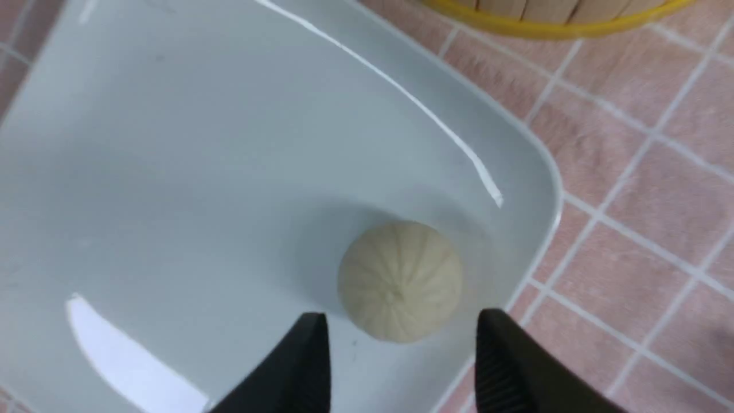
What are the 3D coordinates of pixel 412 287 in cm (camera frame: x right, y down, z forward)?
(1.3, 2.7, 19.9)

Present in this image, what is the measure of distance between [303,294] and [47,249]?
0.450 ft

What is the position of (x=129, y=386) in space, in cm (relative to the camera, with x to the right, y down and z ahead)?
(-12.5, 8.5, 26.2)

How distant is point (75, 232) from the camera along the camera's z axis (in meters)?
0.27

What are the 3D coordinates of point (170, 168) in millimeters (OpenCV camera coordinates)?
(-102, -23, 255)

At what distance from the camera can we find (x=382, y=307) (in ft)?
0.66

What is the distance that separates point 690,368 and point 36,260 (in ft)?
1.04

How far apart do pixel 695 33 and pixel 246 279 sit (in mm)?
228

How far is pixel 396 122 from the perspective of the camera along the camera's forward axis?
0.23m

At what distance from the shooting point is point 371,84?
0.23 metres

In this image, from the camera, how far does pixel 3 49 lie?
0.27m

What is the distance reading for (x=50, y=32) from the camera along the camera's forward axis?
263mm

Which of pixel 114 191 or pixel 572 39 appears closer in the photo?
pixel 572 39

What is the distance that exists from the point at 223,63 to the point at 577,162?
169 millimetres

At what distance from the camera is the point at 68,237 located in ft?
0.87

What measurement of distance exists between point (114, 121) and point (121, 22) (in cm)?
4.7

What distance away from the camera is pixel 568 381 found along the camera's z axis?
84 millimetres

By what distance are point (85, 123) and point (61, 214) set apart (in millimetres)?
49

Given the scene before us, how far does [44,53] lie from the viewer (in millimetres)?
255

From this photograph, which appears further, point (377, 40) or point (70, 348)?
point (70, 348)

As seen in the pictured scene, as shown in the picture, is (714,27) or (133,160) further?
(133,160)
